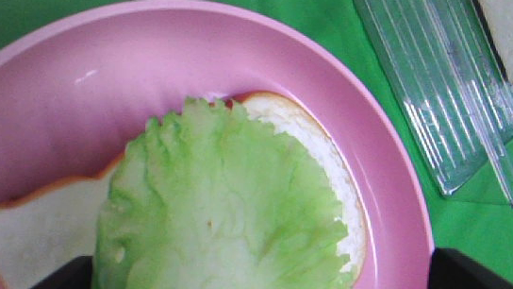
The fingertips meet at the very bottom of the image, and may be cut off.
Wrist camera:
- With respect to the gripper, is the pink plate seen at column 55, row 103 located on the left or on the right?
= left
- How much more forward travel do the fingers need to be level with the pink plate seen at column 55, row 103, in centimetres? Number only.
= 5.3
